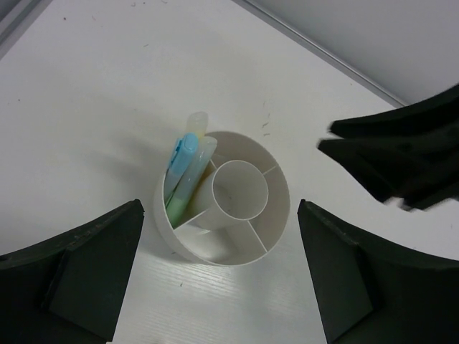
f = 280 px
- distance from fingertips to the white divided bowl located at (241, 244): 0.206m
